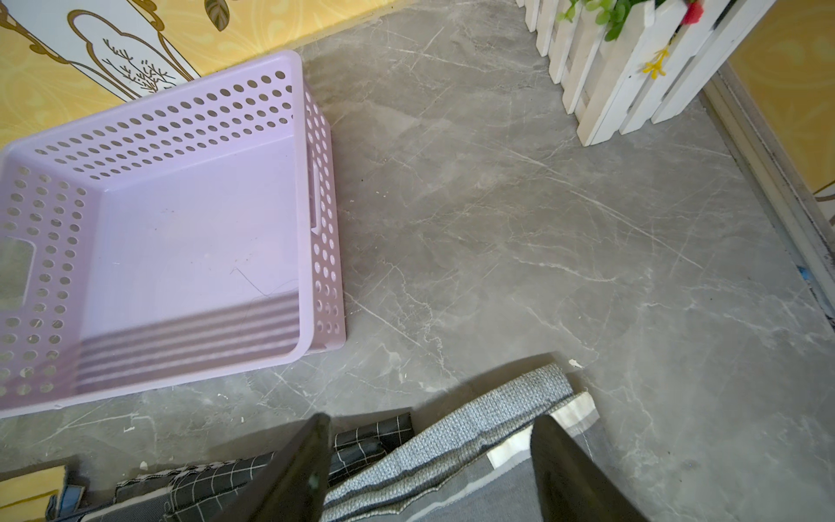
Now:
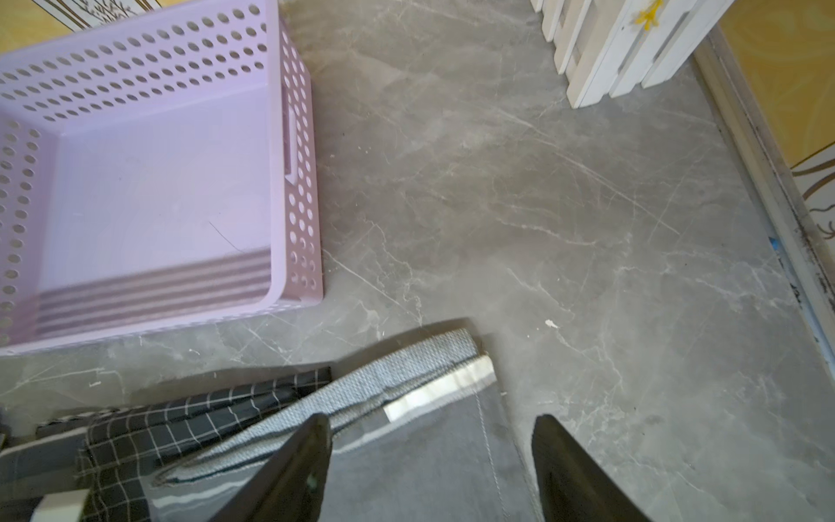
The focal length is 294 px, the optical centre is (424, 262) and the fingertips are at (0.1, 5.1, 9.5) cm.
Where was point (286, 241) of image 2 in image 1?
[312, 290]
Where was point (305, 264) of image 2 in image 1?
[329, 309]
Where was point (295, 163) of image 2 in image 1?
[319, 214]
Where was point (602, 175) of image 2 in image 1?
[618, 210]
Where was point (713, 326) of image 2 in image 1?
[746, 363]
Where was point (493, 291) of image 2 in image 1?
[514, 331]
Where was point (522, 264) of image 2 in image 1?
[541, 302]
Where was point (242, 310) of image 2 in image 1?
[275, 360]
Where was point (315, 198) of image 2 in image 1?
[337, 243]
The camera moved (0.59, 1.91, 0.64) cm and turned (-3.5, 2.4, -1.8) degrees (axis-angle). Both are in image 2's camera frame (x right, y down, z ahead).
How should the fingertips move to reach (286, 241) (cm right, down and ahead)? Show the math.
Match in image 1: (312, 290)
Lens distortion: small, but non-square pixels can throw off triangulation
Estimated depth ~ 19.8 cm
Right of the camera = (x - centre x) * depth / focal length = (286 - 424) * 19.8 / 294 = -9.3 cm
Down from the camera = (y - centre y) * depth / focal length = (241 - 262) * 19.8 / 294 = -1.4 cm
From the fingertips = (right, down, depth) - fingertips = (-9.3, -1.4, 19.8) - (0.1, 5.1, 9.5) = (-9.4, -6.5, 10.3) cm
Would the fingertips close on that exact spot? no
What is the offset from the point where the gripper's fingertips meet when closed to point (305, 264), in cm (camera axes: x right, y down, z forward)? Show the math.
Match in image 1: (329, 309)
Lens distortion: small, but non-square pixels can throw off triangulation
Estimated depth ~ 24.1 cm
Right of the camera = (x - centre x) * depth / focal length = (305 - 424) * 24.1 / 294 = -9.8 cm
Down from the camera = (y - centre y) * depth / focal length = (264 - 262) * 24.1 / 294 = 0.2 cm
From the fingertips = (right, down, depth) - fingertips = (-9.8, 0.2, 24.1) - (0.1, 5.1, 9.5) = (-9.9, -4.9, 14.6) cm
Would the fingertips close on that exact spot? no
